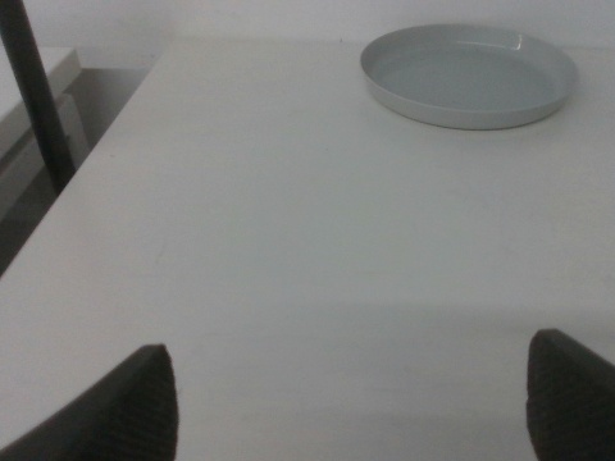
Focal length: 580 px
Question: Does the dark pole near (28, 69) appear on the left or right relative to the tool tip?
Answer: left

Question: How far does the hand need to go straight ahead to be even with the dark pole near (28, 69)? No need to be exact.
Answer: roughly 0.29 meters

